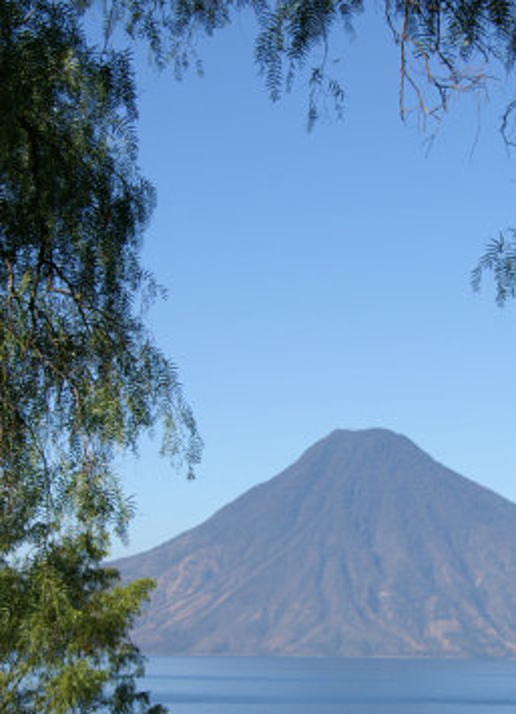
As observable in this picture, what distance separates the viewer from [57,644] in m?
17.9

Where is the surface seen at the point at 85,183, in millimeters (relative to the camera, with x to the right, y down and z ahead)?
(-473, -476, 4332)

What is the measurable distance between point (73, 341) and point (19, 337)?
150mm

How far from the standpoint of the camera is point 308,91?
14.9ft

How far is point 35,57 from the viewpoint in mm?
4171

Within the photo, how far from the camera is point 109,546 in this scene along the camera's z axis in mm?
4675

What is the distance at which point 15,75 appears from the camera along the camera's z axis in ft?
13.5

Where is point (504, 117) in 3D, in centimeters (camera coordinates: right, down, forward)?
(68, -66, 420)

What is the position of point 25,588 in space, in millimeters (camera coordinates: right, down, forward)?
(-678, 679, 4477)

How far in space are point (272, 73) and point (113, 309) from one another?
0.87 m

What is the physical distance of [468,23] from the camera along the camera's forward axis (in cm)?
443

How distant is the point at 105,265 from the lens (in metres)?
4.36

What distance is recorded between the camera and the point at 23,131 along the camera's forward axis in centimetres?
422

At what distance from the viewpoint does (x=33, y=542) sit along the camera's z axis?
4.16 m
